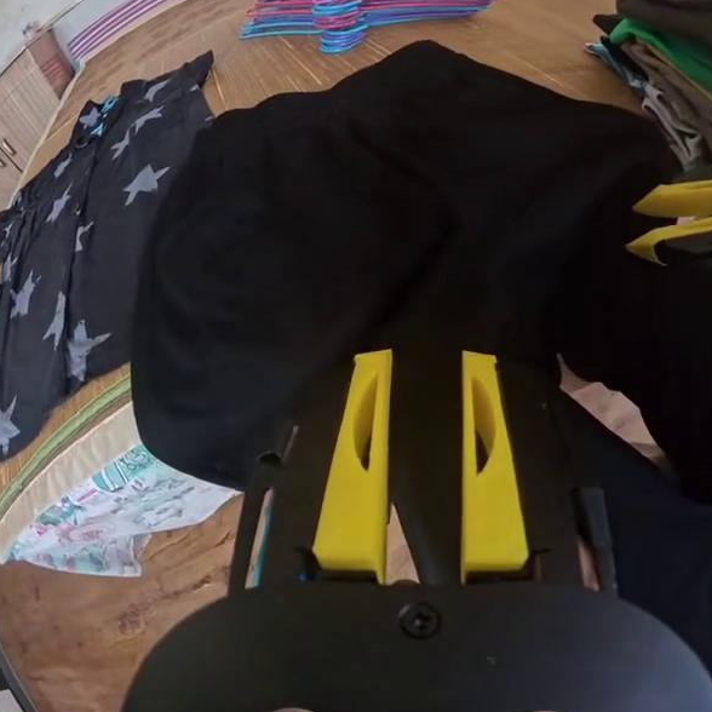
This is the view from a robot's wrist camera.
Camera distance of the spot at (540,58)? No need to be exact.
It's 0.32 meters away.
Do you think the spot at (258,61) or the spot at (319,518) is closer to the camera?
The spot at (319,518) is closer to the camera.
Tell me which of the spot at (263,73) and the spot at (139,392) is more distant from the lens.
That's the spot at (263,73).
i need the depth for the spot at (374,57)
No need to be exact.
0.37 meters.
distance camera the spot at (547,63)
No need to be exact.
Estimated at 0.32 meters.
Q: distance between the spot at (319,518) and the spot at (547,63)? No need to be exact.
Estimated: 0.57 meters.
